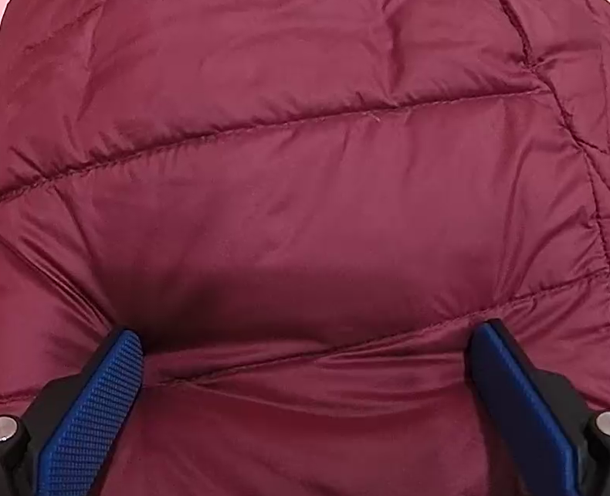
From the viewpoint of this photo, the spot at <384, 125> is 10.9cm away.
The estimated distance from the spot at <506, 112> to the spot at <384, 125> is 3.7cm.
Judging by eye, the spot at <462, 419> is 10.1cm from the camera.
The camera is separated from the spot at <445, 405> by 10.3cm.
Relative to the camera, the spot at <221, 99> sits at a depth of 10.4cm.
In camera coordinates, the spot at <559, 87> has a depth of 12.2cm.
In camera coordinates, the spot at <506, 112> has a depth of 11.6cm.
